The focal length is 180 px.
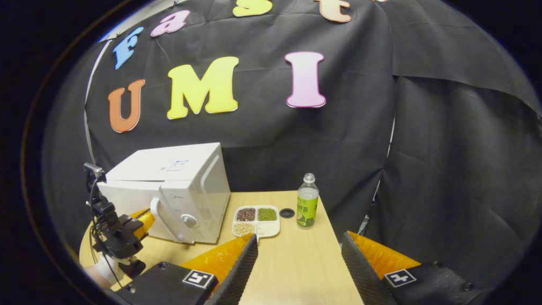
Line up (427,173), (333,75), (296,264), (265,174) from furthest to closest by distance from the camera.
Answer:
(265,174) → (333,75) → (427,173) → (296,264)

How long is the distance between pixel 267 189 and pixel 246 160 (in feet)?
0.659

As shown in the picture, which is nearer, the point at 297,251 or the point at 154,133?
the point at 297,251

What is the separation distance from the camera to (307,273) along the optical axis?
321 millimetres

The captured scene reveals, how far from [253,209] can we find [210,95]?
0.593 meters

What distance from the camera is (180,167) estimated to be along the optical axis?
43.2 cm

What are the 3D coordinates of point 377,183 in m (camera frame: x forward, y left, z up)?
(0.829, -0.612, -0.189)

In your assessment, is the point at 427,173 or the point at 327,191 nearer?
the point at 427,173

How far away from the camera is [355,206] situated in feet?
2.983

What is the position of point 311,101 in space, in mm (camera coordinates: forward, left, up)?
(701, -168, 256)

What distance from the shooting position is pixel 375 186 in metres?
0.839

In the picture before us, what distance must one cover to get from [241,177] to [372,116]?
0.723 m

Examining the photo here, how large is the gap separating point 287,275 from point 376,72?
962 millimetres

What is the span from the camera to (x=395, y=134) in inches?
26.12

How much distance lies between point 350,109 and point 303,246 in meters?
0.667

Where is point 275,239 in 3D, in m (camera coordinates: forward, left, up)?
(0.454, -0.006, -0.297)

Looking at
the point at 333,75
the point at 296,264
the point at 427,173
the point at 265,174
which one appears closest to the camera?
the point at 296,264

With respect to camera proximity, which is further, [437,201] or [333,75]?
[333,75]

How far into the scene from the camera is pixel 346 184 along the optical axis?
2.730 feet

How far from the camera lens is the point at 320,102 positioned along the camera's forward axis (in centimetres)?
70.0

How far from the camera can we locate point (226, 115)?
2.438 ft

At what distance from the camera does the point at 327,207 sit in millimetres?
895

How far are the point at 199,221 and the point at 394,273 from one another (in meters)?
0.434
